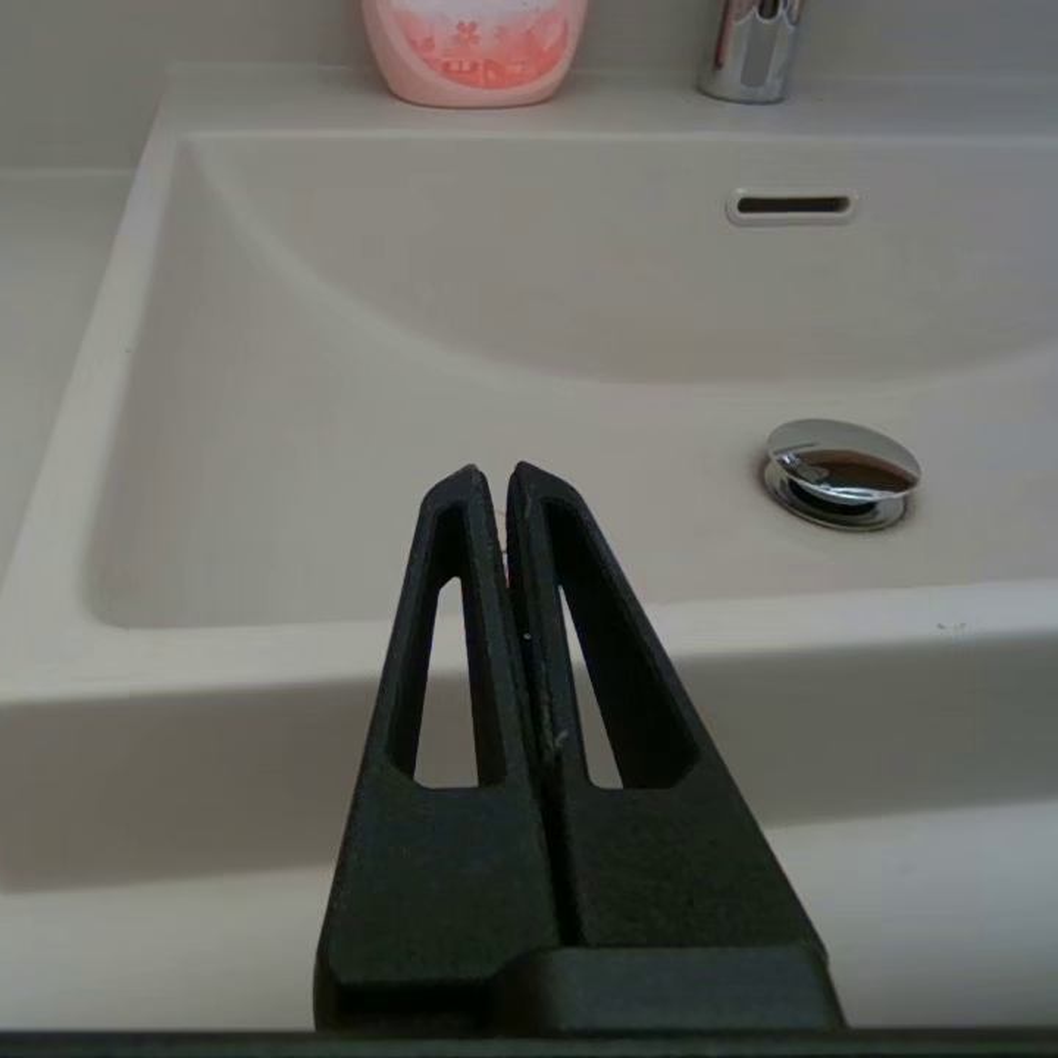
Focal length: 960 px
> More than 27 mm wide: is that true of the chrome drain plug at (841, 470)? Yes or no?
yes
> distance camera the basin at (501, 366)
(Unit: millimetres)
469 mm
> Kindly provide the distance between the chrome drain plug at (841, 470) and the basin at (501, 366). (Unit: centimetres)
16.3 cm
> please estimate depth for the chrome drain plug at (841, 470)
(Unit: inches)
16.4 in
